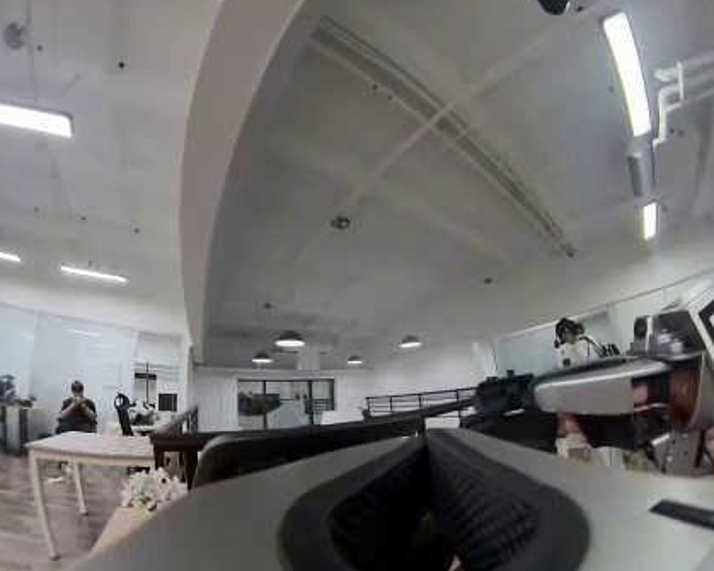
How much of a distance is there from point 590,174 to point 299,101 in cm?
343.6

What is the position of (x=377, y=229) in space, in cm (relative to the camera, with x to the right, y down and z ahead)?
(27.3, -79.0, 356.7)

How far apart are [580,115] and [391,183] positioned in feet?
7.12

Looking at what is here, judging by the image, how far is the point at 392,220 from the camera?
3419 millimetres

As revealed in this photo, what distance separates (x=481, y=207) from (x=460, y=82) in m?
1.81

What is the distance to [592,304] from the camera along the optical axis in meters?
3.46

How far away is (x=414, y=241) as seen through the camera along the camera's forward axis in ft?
12.47

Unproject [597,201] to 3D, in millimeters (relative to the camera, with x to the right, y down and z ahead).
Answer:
(3434, -1357, 2682)

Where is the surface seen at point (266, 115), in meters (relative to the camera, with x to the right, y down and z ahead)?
(-0.868, -1.540, 2.152)

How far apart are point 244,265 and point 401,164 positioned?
2.93 meters

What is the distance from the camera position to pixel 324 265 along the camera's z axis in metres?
4.28

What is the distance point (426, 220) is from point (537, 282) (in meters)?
2.92

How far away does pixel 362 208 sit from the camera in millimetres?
3225

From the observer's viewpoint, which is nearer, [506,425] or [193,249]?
[506,425]

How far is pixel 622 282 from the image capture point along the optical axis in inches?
121.21

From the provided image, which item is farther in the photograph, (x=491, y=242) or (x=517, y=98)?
(x=491, y=242)

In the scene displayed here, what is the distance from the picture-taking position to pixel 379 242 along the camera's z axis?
12.633ft

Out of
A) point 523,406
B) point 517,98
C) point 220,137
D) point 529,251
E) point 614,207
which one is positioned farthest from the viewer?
point 529,251

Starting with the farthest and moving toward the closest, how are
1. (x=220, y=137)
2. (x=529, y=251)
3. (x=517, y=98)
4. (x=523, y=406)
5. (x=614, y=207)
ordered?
1. (x=529, y=251)
2. (x=614, y=207)
3. (x=517, y=98)
4. (x=220, y=137)
5. (x=523, y=406)

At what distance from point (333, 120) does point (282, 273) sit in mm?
2803

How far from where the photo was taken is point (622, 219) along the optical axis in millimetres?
2855

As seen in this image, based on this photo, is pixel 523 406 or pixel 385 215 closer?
pixel 523 406

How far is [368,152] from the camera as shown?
100.30 inches
